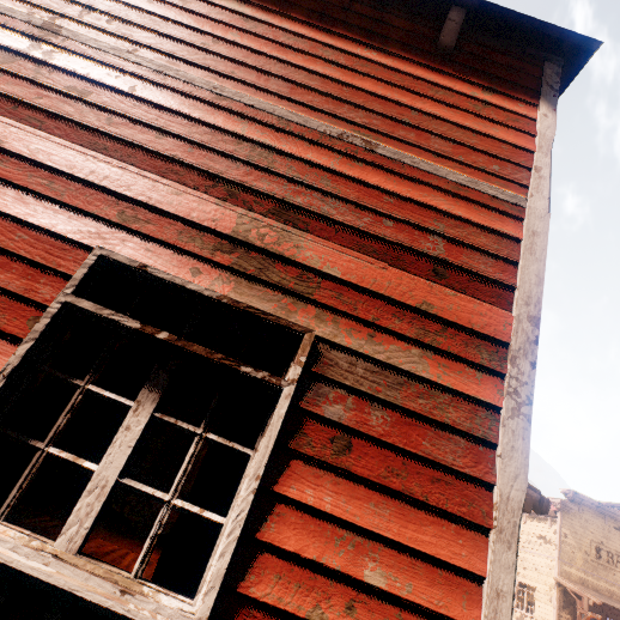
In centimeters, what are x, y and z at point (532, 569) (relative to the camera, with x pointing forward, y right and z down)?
(2279, 1295, 1513)

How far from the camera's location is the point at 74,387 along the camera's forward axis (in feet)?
6.59

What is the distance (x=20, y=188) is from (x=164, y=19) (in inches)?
81.7

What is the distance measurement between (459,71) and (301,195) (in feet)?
7.29

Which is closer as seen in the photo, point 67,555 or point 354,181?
point 67,555

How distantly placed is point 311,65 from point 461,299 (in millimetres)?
2417

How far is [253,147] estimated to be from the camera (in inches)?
111

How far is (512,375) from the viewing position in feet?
7.67

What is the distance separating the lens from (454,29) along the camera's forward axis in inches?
146

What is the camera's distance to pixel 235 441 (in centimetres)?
212

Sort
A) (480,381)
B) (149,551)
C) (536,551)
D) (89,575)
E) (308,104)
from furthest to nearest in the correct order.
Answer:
(536,551) → (308,104) → (480,381) → (149,551) → (89,575)

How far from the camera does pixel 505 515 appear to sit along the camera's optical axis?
1999 millimetres

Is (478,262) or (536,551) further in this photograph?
(536,551)

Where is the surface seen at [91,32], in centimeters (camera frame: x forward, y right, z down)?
(309, -180, -228)

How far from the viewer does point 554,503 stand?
2302 centimetres

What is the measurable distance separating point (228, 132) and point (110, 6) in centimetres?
176

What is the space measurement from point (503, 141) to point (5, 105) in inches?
151

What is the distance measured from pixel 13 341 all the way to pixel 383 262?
2206 mm

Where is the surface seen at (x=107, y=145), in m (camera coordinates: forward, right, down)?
(2.65, -1.42, -1.15)

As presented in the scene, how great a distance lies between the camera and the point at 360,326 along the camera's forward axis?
7.73 ft

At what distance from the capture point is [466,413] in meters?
2.22

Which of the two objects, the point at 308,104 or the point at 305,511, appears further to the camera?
the point at 308,104

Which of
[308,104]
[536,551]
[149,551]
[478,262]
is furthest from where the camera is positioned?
[536,551]
